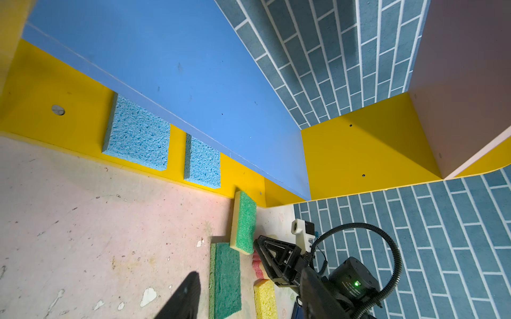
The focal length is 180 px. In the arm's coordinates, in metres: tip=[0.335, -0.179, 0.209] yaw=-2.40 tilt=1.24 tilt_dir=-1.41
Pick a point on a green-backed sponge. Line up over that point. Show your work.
Green-backed sponge: at (224, 257)
Spot straight below the gripper: (86, 273)
Gap right in the image ≈ 0.199 m
Gap up in the image ≈ 0.019 m
Image right, in the arm's axes = (cos(yaw), sin(yaw)) = (cos(-2.40), sin(-2.40)) = (-0.737, -0.675)
Image up, in the arm's axes = (-sin(yaw), cos(yaw)) = (0.675, -0.737)
Move = gap right · image right + gap up · image up = 0.199 · (-0.737, -0.675) + 0.019 · (0.675, -0.737) = (-0.134, -0.148) m
Goal = tip + move = (0.335, -0.179) + (-0.134, -0.148) = (0.201, -0.327) m
Length of the move = √((-0.134)² + (-0.148)²) = 0.200 m
Lined up before moving (within 0.02 m)? 0.200 ≥ 0.02, so no
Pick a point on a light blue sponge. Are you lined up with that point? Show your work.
Light blue sponge: at (137, 136)
Spot straight below the gripper: (86, 273)
Gap right in the image ≈ -0.001 m
Gap up in the image ≈ 0.151 m
Image right, in the arm's axes = (cos(yaw), sin(yaw)) = (cos(-2.40), sin(-2.40)) = (-0.737, -0.675)
Image up, in the arm's axes = (-sin(yaw), cos(yaw)) = (0.675, -0.737)
Move = gap right · image right + gap up · image up = -0.001 · (-0.737, -0.675) + 0.151 · (0.675, -0.737) = (0.103, -0.111) m
Goal = tip + move = (0.335, -0.179) + (0.103, -0.111) = (0.438, -0.290) m
Length of the move = √(0.103² + (-0.111)²) = 0.151 m
Lined up (within 0.02 m)? 0.151 ≥ 0.02, so no
